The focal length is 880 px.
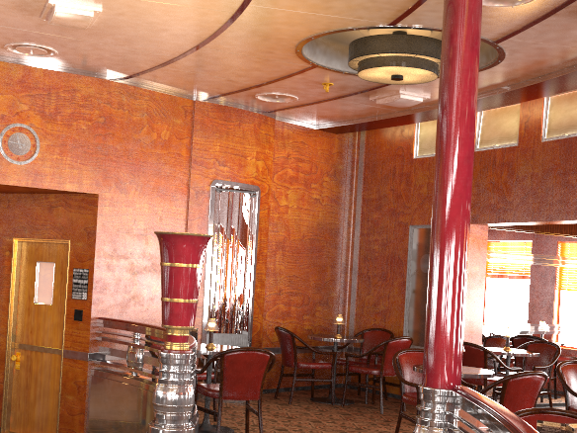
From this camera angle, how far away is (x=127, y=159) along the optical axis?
8.63m

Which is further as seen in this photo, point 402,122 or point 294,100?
point 402,122

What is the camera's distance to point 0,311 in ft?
29.3

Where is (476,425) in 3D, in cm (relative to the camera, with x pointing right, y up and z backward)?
(90, -100, -416)

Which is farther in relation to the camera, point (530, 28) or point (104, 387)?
point (104, 387)

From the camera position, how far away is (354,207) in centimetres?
1115

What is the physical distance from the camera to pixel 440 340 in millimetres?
4601

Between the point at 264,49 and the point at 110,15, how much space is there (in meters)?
1.34

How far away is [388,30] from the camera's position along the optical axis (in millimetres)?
7080

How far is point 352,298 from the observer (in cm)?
1103

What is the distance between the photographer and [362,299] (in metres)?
10.9

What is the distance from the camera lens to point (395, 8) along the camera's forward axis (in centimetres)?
592

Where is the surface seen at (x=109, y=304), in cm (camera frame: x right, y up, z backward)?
(-175, -86, -846)

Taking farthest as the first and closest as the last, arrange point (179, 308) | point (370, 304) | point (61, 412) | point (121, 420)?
point (370, 304), point (61, 412), point (121, 420), point (179, 308)

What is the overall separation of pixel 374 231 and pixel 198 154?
271 cm

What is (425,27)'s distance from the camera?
6300mm

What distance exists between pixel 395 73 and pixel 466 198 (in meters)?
2.59

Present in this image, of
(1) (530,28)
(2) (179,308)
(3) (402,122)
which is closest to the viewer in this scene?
(2) (179,308)

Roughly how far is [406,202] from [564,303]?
225 centimetres

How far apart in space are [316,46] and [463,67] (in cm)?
297

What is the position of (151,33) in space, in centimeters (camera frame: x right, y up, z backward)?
(-107, 142, -687)

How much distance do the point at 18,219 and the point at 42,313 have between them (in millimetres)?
1004

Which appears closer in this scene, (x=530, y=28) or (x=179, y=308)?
(x=179, y=308)
